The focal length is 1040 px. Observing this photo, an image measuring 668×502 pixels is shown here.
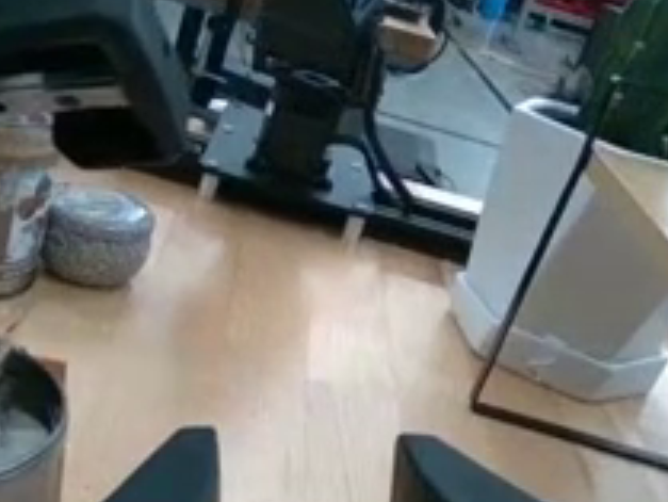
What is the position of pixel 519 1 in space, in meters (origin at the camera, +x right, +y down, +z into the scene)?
(0.694, -0.950, 4.131)

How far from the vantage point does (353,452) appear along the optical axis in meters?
0.465

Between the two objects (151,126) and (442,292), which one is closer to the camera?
(151,126)

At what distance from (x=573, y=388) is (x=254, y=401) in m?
0.207

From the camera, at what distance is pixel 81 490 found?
372 mm

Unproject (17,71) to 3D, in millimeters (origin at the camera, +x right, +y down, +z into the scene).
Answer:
(-75, -42, 239)

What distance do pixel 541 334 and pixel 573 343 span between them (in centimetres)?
1.8

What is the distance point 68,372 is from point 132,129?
21.3 centimetres

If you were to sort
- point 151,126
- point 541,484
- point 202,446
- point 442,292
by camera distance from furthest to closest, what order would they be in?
point 442,292 > point 541,484 > point 151,126 > point 202,446

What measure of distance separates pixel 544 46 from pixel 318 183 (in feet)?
11.734

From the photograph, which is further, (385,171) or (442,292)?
(385,171)

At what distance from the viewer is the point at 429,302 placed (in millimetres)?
669

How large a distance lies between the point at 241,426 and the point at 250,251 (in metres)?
0.216

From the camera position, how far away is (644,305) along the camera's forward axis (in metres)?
0.583

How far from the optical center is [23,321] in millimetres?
478

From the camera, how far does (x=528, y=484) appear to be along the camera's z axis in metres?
0.491

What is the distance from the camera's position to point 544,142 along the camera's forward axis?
57.2 cm

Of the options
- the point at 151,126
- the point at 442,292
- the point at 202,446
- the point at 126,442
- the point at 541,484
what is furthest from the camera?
the point at 442,292

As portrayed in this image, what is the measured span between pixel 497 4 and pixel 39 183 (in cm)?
383.4

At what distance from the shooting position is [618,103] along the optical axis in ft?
1.931

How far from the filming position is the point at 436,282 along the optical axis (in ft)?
2.337

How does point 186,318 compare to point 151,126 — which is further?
point 186,318

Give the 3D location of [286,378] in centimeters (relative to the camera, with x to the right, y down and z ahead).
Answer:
(-2.5, 6.3, 51.1)
